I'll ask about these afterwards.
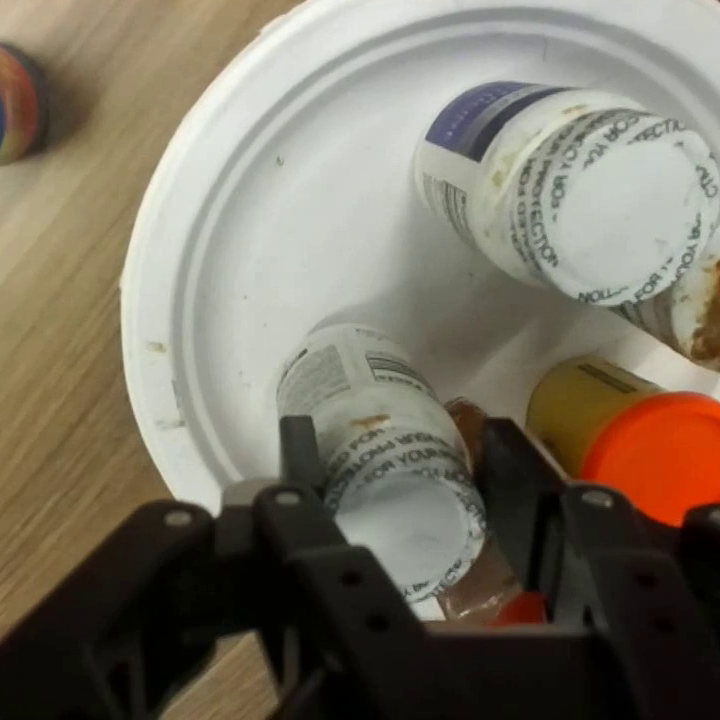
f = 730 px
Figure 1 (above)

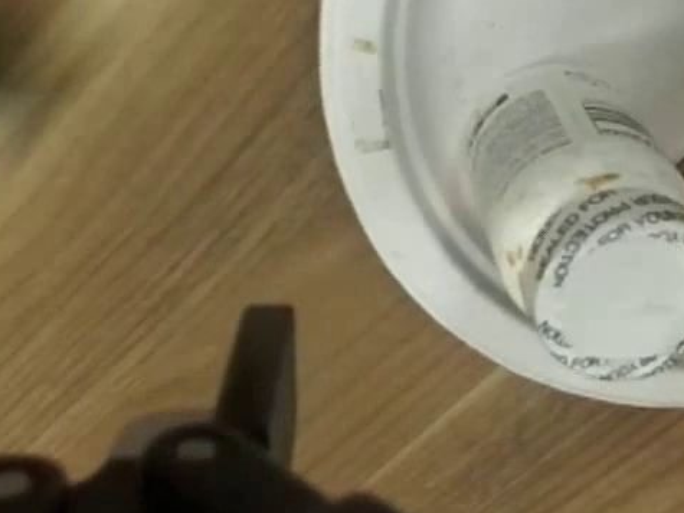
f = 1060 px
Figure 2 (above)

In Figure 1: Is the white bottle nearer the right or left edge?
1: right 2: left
1
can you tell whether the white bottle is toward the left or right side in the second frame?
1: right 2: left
1
